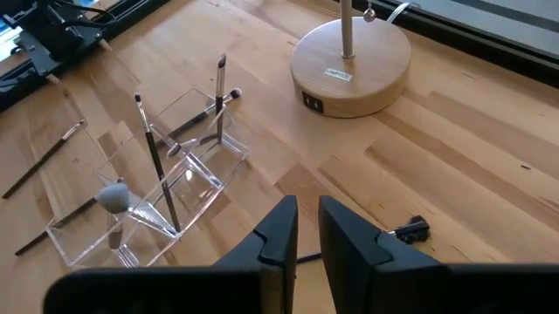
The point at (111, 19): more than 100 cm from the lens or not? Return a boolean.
false
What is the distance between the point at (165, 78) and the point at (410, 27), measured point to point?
36.1 cm
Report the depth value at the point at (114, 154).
37.8 cm
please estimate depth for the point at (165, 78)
43.6 cm
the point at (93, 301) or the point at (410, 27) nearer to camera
the point at (93, 301)
